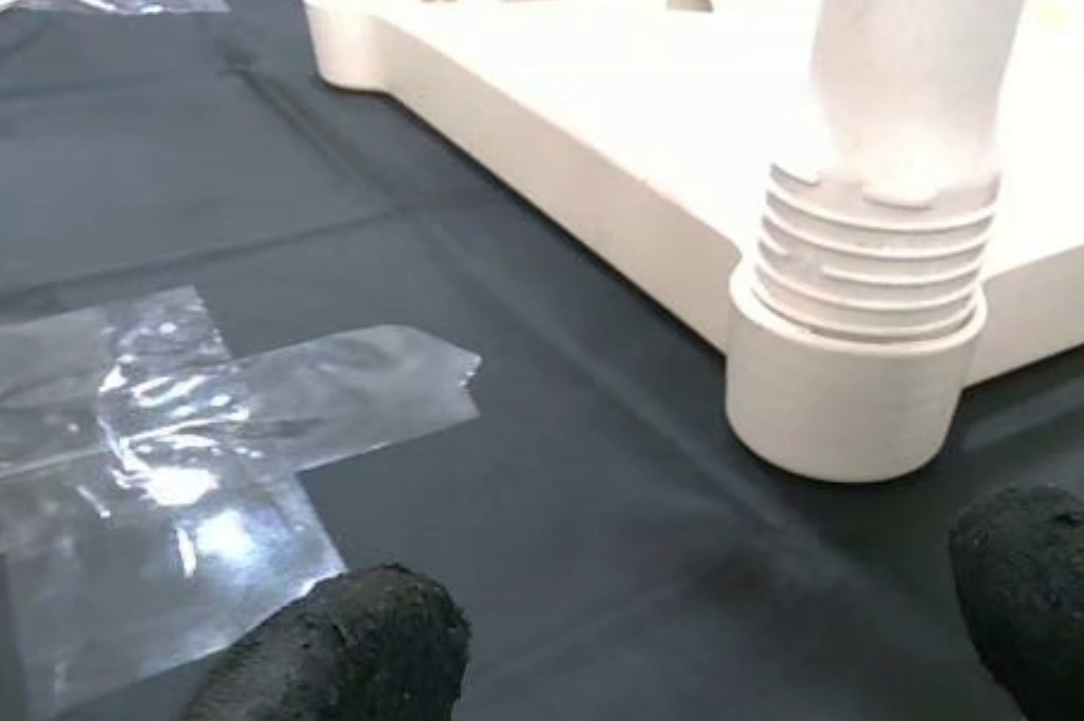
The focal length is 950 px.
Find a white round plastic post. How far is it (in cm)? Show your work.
Location: (860, 306)
Edge pixels: (769, 175), (991, 208)
Apparent size = √((991 - 769)² + (208 - 175)²) = 224 px
Real size ≈ 4.5 cm
Distance = focal length × real size / apparent size = 950 × 4.5 / 224 = 19.1 cm
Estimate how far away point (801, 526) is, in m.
0.22
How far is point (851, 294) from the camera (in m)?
0.20
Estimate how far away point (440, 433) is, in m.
0.24
